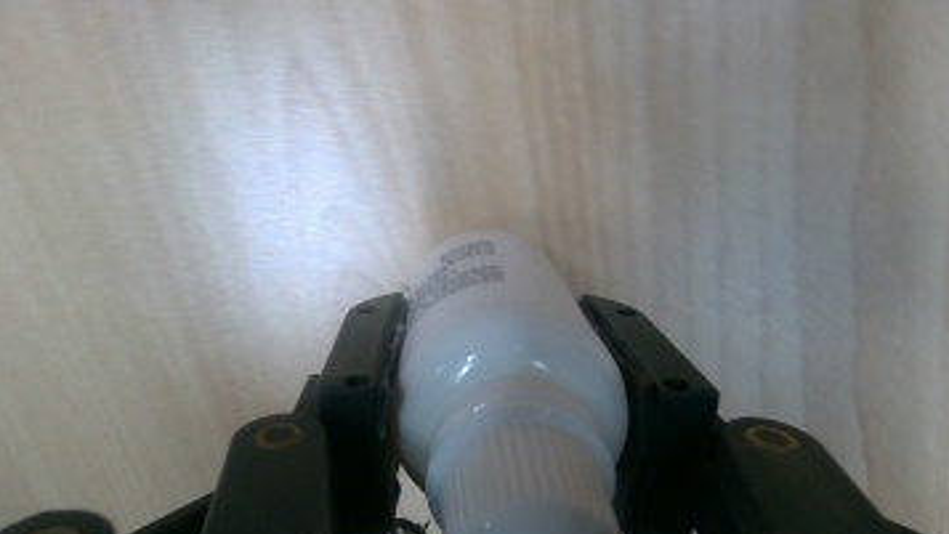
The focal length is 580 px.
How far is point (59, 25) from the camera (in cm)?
12.0
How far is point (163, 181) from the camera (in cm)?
13.0
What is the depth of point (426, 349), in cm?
8.1
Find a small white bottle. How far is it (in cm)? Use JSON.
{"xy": [514, 415], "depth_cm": 6.9}
